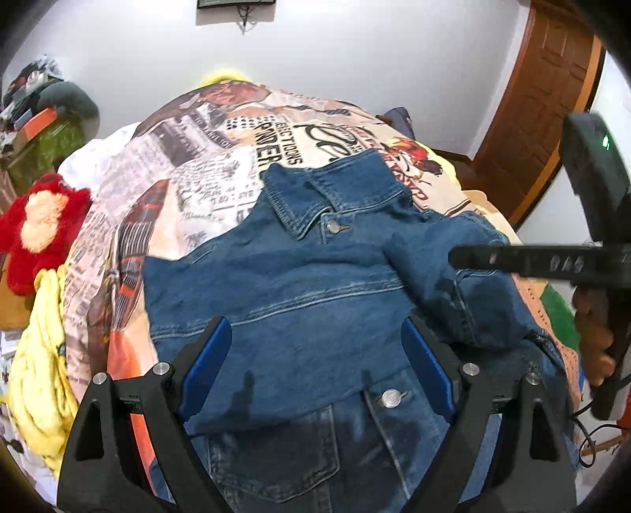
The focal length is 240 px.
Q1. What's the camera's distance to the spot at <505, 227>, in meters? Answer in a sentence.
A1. The distance between the lens and the spot at <505, 227> is 0.407 m.

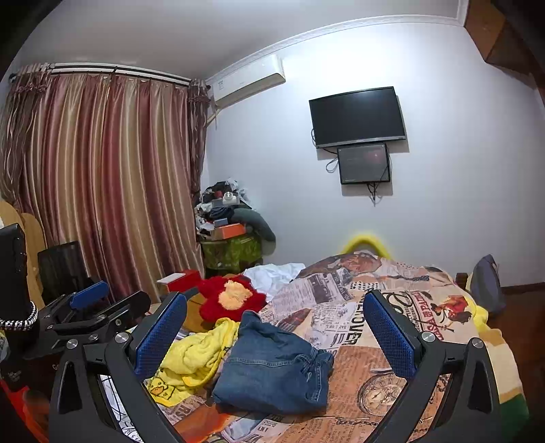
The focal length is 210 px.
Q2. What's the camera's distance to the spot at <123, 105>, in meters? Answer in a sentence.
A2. The distance between the lens and the spot at <123, 105> is 1.327 m.

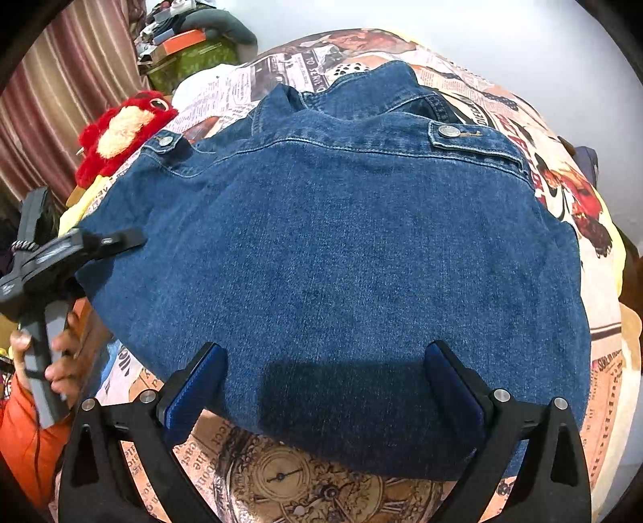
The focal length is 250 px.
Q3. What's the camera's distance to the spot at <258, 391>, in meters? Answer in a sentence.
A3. The distance between the lens and the spot at <258, 391> is 0.100 m.

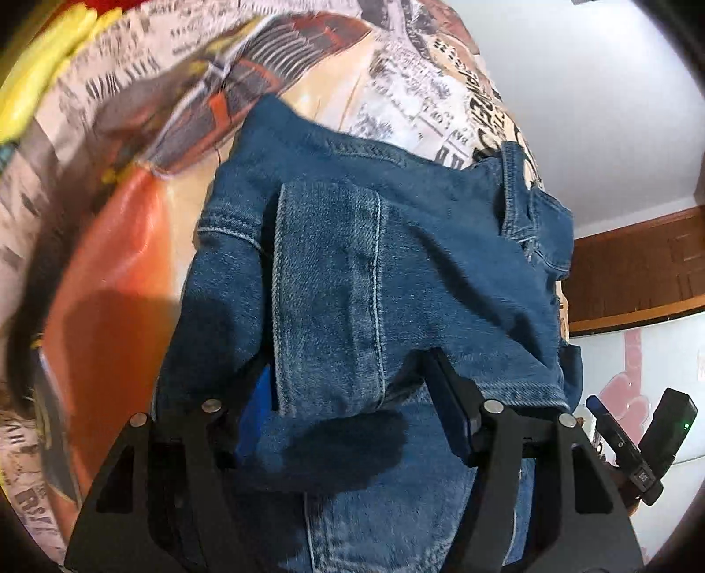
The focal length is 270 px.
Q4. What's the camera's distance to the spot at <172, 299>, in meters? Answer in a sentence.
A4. The distance between the lens and the spot at <172, 299> is 0.103 m.

